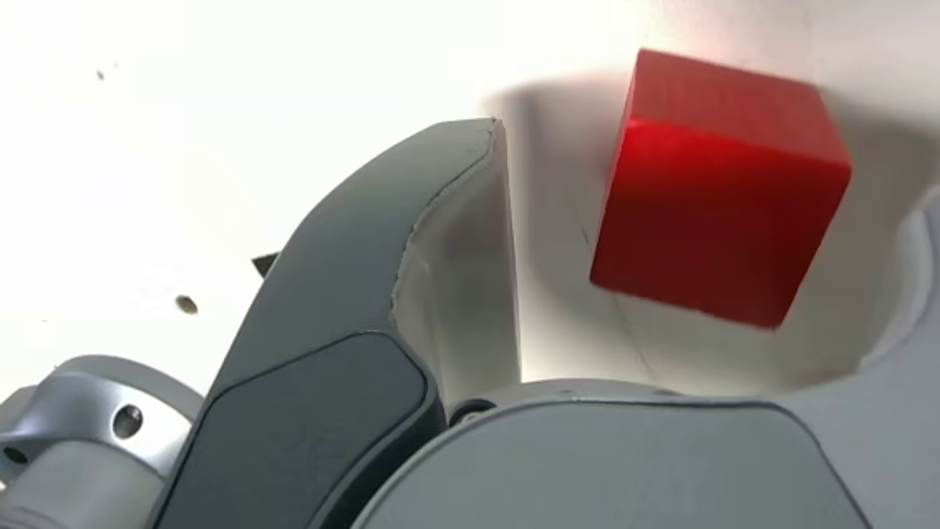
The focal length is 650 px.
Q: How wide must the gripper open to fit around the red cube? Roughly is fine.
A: about 4 cm
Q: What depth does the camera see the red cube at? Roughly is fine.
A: about 11 cm
